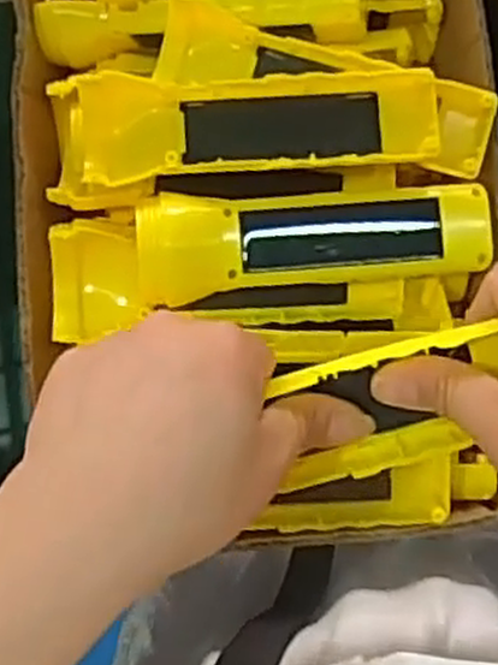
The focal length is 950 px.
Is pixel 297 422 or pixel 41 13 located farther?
pixel 41 13

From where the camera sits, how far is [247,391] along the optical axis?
303mm

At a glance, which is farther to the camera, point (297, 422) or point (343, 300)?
point (343, 300)

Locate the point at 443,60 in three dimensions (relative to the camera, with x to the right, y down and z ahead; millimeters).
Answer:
(105, -147, 503)

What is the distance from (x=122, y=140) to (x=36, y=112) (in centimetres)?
5.0

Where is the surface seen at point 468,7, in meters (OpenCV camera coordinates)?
(0.111, -0.164, 0.466)

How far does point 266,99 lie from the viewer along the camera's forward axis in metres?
0.443

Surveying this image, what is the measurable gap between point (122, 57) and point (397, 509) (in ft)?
0.872

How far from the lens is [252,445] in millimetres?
305

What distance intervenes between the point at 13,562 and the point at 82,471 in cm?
2.9

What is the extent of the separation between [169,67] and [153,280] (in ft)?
0.379

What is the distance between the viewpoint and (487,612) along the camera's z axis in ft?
1.339

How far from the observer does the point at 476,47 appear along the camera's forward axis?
0.464 m

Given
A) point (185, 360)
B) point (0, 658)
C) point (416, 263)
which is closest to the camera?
point (0, 658)

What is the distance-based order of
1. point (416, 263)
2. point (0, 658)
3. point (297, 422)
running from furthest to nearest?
point (416, 263) > point (297, 422) > point (0, 658)

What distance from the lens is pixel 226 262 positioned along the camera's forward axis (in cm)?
42.9

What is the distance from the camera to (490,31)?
0.458 m

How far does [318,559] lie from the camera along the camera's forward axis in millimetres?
568

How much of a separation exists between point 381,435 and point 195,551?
0.308 feet

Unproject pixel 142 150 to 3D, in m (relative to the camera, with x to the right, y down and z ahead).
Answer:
(-0.050, -0.086, 0.450)

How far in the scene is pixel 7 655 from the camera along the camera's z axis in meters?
0.262

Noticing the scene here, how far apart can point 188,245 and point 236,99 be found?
78 millimetres

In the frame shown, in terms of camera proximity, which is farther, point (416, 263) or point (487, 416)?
point (416, 263)
